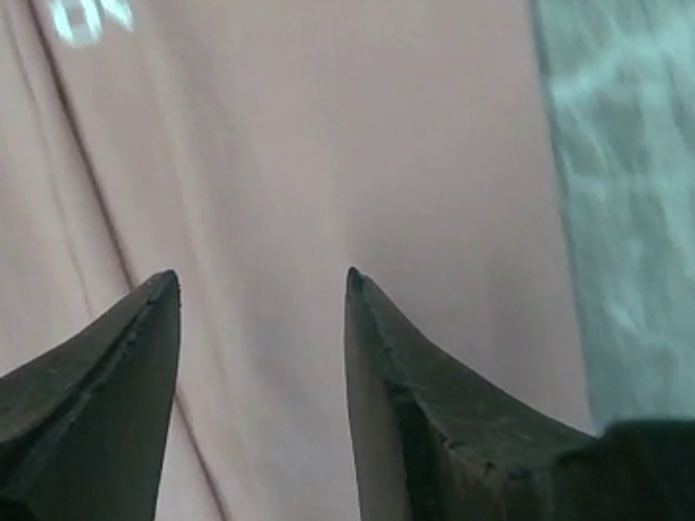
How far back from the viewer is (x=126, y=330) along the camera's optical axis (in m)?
0.111

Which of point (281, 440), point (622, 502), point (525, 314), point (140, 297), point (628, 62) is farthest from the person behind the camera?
point (281, 440)

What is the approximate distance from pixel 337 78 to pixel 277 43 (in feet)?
0.060

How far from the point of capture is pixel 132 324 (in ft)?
0.370

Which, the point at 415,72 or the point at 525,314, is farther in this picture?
the point at 525,314

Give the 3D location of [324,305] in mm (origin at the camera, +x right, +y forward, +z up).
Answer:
(-7, 223, -13)

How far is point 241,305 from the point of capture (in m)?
0.227

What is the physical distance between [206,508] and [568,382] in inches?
4.91

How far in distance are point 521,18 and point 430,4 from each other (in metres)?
0.023

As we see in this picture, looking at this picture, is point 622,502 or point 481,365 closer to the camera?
point 622,502

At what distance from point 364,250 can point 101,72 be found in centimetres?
8.9

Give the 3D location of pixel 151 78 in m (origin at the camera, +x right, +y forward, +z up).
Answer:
(-0.054, 0.204, 0.050)

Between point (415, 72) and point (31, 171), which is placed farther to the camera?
point (31, 171)

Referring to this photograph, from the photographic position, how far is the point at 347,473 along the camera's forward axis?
244 mm

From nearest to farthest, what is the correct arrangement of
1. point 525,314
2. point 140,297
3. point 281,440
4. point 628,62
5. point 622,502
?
point 622,502 → point 140,297 → point 628,62 → point 525,314 → point 281,440

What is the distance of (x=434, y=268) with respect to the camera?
21.5cm

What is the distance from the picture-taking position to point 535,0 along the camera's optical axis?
18.8cm

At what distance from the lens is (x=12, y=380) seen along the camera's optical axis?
0.091 meters

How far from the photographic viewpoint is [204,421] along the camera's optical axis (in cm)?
24.5

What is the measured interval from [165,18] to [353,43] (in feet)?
0.168

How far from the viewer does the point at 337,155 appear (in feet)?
0.678

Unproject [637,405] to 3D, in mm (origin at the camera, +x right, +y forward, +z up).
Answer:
(82, 226, -41)
